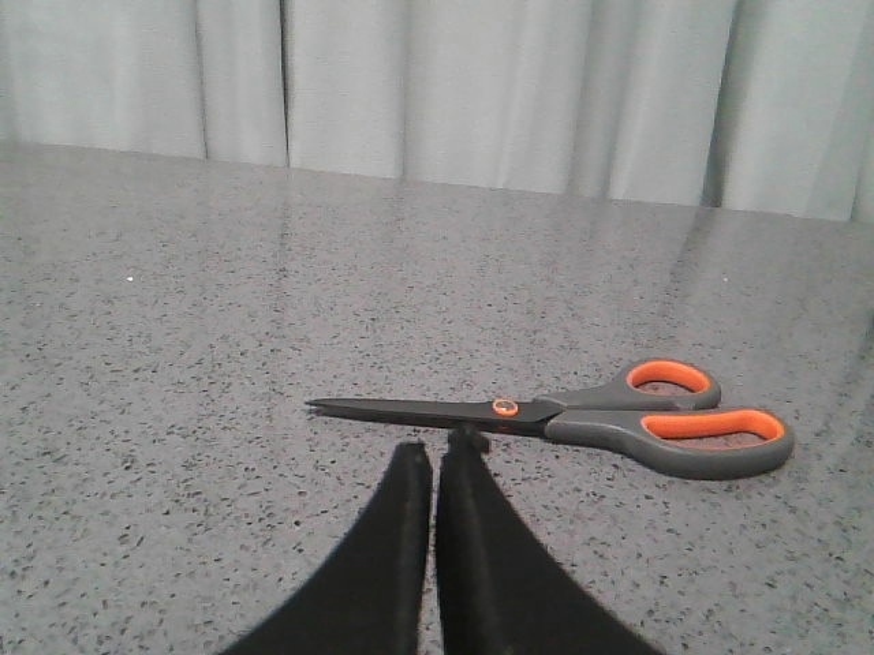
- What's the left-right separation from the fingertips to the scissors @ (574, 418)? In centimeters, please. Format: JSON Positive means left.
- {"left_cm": -5.8}
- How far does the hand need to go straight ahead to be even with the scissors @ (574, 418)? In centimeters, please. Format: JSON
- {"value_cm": 14.4}
